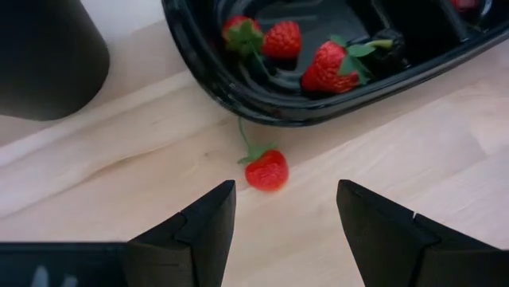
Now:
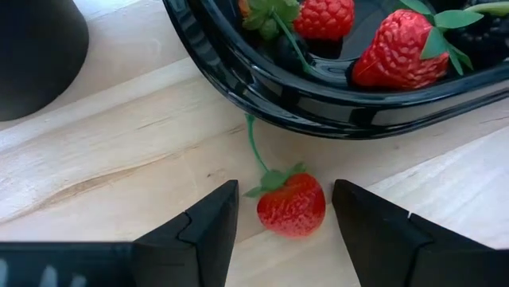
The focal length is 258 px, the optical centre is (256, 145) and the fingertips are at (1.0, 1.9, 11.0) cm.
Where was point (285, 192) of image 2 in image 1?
[262, 161]
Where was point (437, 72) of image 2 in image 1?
[352, 82]
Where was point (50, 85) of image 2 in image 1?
[85, 94]
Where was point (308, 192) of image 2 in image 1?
[277, 161]
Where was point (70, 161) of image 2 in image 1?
[104, 147]
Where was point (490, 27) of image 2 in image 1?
[387, 52]
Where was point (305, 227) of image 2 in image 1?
[277, 183]
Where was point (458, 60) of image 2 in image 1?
[364, 75]
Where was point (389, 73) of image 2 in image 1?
[323, 83]
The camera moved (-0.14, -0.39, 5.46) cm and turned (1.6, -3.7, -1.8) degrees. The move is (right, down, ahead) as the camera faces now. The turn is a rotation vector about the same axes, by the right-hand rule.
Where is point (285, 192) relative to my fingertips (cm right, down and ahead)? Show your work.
Same point in image 1: (262, 161)
Lens distortion: small
Without the rotation = (262, 161) rotated by (-1.6, 3.7, 1.8) degrees = (278, 169)
Shift in y = 169 − 192 = -23 px
Pixels from centre = 169 − 145 = 24 px
Depth = (focal length × move down − pixels from centre × move ahead) / shift = (258 × (-0.39) − 24 × 5.46) / (-23) = (-100.62 − 131.04) / (-23) = -231.66 / (-23) = 10.1 cm
Right of the camera = (x − centre x) × depth / focal length = (285 − 256) × 10.1 / 258 = 1.1 cm
Down from the camera = (y − centre y) × depth / focal length = (192 − 145) × 10.1 / 258 = 1.8 cm
Offset = (right, down, depth) − fingertips = (1.1, 1.8, 10.1) − (1.0, 1.9, 11.0) = (0.1, -0.1, -0.9) cm
Between the fingers? yes
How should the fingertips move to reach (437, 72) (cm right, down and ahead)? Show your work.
Same point in image 1: (352, 82)
Lens distortion: small
Without the rotation = (352, 82) rotated by (-1.6, 3.7, 1.8) degrees = (373, 91)
Shift in x = 373 − 437 = -64 px
Pixels from centre = 373 − 256 = 117 px
Depth = (focal length × move right − pixels from centre × move ahead) / shift = (258 × (-0.14) − 117 × 5.46) / (-64) = (-36.12 − 638.82) / (-64) = -674.94 / (-64) = 10.5 cm
Right of the camera = (x − centre x) × depth / focal length = (437 − 256) × 10.5 / 258 = 7.4 cm
Down from the camera = (y − centre y) × depth / focal length = (72 − 145) × 10.5 / 258 = -3.0 cm
Offset = (right, down, depth) − fingertips = (7.4, -3.0, 10.5) − (1.0, 1.9, 11.0) = (6.4, -4.9, -0.5) cm
Between the fingers? no
